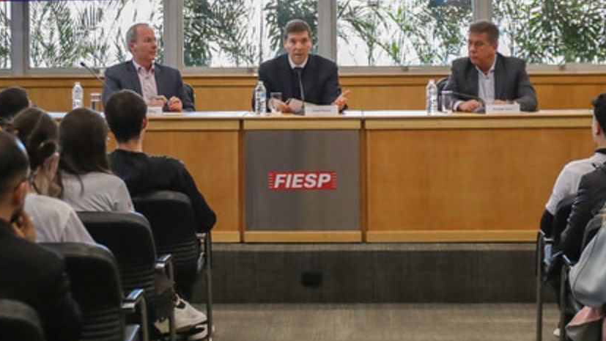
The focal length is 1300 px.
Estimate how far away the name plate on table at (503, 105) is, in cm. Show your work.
Edge pixels: (485, 106), (520, 106)
Physical size ≈ 19.2 cm
Size in pixels = 520 - 485 = 35 px
Depth = focal length * physical size / size in pixels = 1300 * 19.2 / 35 = 713.1 cm
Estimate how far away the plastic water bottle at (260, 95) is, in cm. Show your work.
Edge pixels: (260, 80), (260, 115)
Physical size ≈ 20.3 cm
Size in pixels = 115 - 80 = 35 px
Depth = focal length * physical size / size in pixels = 1300 * 20.3 / 35 = 754.0 cm
